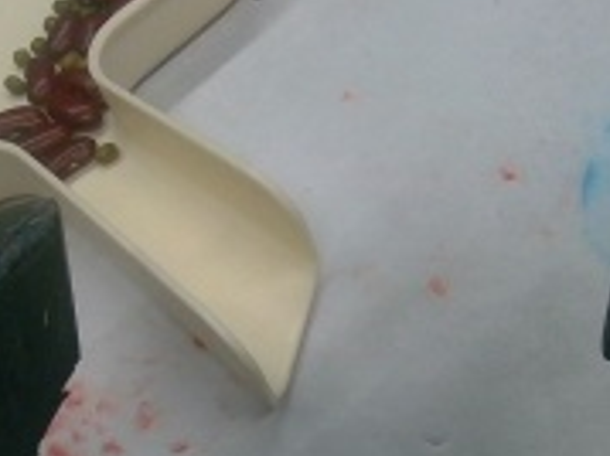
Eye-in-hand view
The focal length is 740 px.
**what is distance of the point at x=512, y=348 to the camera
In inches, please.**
about 5.1 inches

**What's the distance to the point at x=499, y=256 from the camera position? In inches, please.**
about 5.5 inches

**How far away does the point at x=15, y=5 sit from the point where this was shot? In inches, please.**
about 8.3 inches

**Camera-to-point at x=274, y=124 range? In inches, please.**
about 6.6 inches

